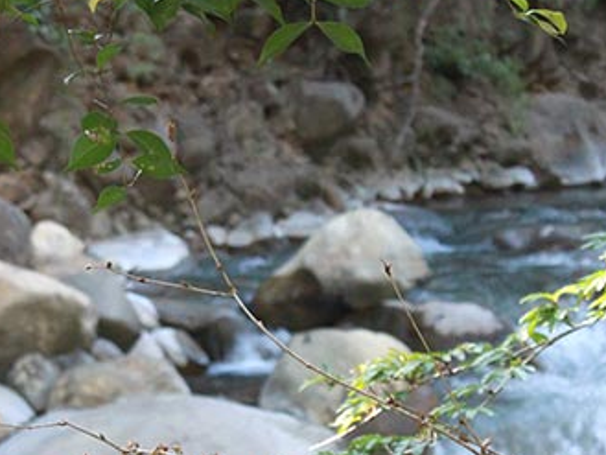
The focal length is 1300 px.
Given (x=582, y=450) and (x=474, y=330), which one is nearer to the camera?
(x=582, y=450)

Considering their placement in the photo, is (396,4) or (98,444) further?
(396,4)

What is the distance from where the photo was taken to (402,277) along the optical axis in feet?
29.2

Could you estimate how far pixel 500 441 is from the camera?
6.42m

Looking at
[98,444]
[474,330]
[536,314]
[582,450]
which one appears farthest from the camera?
[474,330]

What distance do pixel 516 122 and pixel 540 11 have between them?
12111mm

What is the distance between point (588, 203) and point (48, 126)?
489 centimetres

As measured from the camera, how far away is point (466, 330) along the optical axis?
299 inches

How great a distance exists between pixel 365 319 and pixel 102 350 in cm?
185

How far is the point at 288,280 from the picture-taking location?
854 centimetres

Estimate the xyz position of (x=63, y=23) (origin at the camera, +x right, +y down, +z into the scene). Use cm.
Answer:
(-23, -20, 125)

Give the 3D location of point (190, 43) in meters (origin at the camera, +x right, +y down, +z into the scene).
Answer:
(-1.07, -1.75, 12.42)

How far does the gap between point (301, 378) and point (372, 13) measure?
7.45 m

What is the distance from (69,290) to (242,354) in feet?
4.63

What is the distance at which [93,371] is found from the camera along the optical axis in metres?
6.48

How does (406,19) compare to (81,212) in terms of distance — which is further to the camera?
(406,19)

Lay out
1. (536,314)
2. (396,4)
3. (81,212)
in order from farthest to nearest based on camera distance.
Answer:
(396,4) > (81,212) > (536,314)

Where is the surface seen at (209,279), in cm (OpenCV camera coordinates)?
(-67, 37, 930)

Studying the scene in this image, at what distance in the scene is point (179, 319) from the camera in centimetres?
821

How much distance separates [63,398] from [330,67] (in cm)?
744

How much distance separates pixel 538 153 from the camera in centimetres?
1338

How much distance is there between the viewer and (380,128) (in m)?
13.1

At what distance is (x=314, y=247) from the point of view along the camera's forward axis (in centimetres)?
858
